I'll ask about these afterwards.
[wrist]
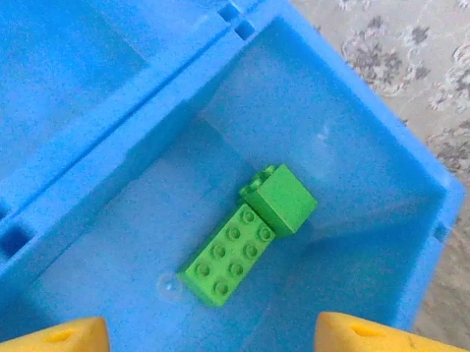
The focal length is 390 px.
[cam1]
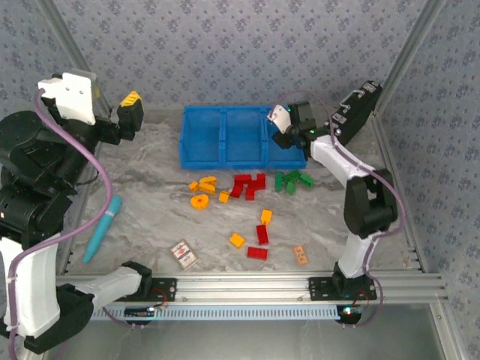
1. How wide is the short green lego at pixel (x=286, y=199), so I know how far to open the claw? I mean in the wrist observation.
Best guess: 1.8 inches.
